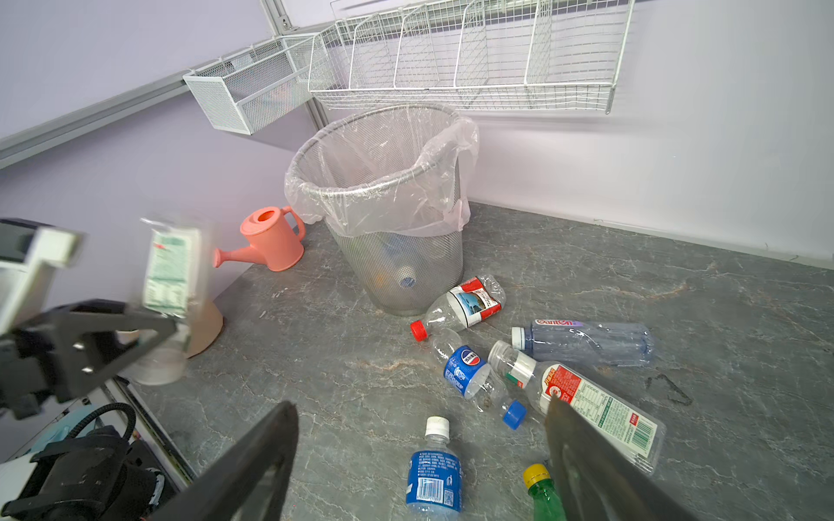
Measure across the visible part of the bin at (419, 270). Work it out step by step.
Physical size ≈ 24.7 cm
Edges: (340, 248), (477, 131)
Size in the image = √((477 − 340)² + (248 − 131)²) = 180 px
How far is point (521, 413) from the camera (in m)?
0.371
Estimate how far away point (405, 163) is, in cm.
56.6
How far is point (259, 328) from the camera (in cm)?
61.4
